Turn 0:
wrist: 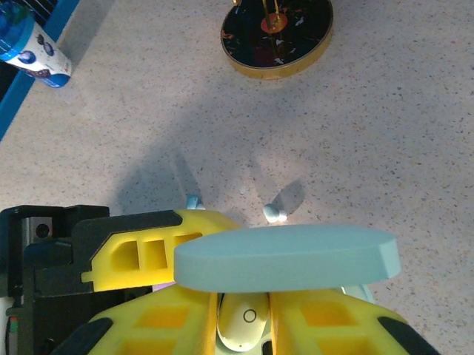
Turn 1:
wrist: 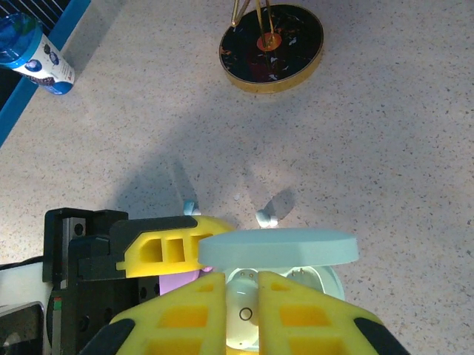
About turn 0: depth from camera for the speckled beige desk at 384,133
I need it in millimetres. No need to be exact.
326
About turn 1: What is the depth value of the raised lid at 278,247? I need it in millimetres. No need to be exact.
91
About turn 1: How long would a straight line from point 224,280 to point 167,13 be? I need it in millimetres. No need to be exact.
582
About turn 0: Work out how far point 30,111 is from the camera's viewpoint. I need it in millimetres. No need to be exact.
509
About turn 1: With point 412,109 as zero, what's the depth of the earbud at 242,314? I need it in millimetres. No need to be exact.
-256
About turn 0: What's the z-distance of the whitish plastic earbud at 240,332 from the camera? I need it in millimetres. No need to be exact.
89
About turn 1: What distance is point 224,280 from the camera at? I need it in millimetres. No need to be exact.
83
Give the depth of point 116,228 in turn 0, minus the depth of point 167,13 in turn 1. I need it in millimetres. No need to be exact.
-434
